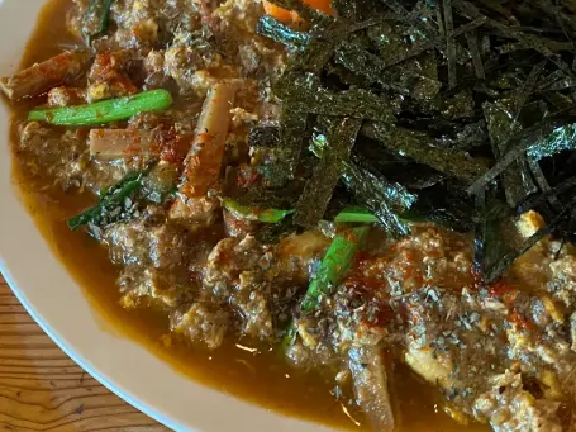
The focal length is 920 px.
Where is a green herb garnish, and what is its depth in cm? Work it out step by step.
Location: (103, 110)
Edges: (29, 120), (171, 99)
Size in pixels = √((171 - 29)² + (120 - 99)²) = 144 px
Actual size ≈ 4.5 cm
Distance from the camera = focal length · actual size / size in pixels = 920 · 4.5 / 144 = 28.8 cm
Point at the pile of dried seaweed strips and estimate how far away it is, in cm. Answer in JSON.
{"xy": [528, 96], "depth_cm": 25.8}
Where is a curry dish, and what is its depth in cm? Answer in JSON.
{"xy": [419, 167], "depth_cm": 26.4}
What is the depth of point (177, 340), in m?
0.249
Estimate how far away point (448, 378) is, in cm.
24.0
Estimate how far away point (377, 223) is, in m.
0.261
